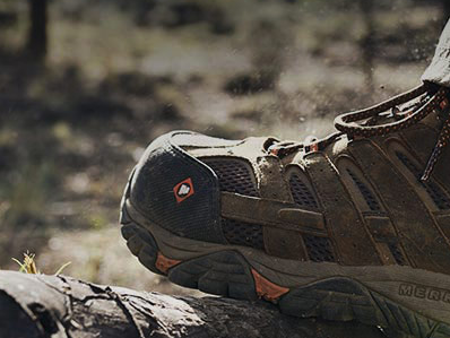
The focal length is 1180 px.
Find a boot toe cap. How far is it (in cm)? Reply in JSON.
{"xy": [176, 188], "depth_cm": 59.6}
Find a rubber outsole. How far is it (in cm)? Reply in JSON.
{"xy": [375, 309], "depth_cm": 56.0}
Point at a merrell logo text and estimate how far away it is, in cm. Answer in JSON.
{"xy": [448, 299], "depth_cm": 55.3}
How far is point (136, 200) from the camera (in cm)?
60.5
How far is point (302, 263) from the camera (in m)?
0.569
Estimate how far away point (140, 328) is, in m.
0.506
